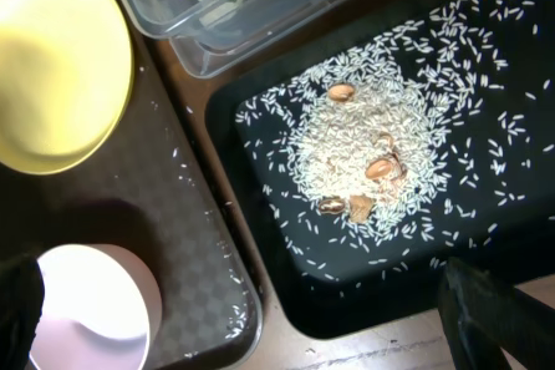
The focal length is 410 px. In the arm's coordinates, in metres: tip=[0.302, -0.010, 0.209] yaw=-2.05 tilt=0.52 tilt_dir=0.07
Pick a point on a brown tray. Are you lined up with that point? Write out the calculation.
Brown tray: at (132, 201)
Where the gripper would land: (320, 194)
Offset right in the image ~ -0.158 m
Offset up in the image ~ -0.012 m
Image right, in the arm's axes = (cos(yaw), sin(yaw)) = (cos(-2.05), sin(-2.05)) = (-0.461, -0.887)
Image up, in the arm's axes = (-sin(yaw), cos(yaw)) = (0.887, -0.461)
Move = offset right * image right + offset up * image up = -0.158 * (-0.461, -0.887) + (-0.012) * (0.887, -0.461) = (0.062, 0.146) m
Goal = tip + move = (0.302, -0.010) + (0.062, 0.146) = (0.364, 0.136) m
Distance to move = sqrt(0.062**2 + 0.146**2) = 0.159 m
Lined up (within 0.02 m)? 0.159 >= 0.02, so no
